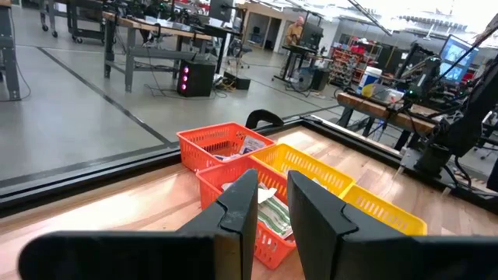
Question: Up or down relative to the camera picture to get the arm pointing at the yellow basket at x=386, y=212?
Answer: down

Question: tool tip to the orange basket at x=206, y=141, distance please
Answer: 38.8 cm

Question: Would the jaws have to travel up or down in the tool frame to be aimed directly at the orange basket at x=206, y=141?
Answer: down

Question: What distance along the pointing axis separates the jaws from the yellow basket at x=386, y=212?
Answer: 22.5 cm

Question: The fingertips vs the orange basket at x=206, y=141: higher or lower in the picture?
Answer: lower

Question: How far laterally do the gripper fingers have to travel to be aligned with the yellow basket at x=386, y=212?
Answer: right by 19.5 cm

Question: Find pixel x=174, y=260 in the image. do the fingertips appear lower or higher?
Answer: higher

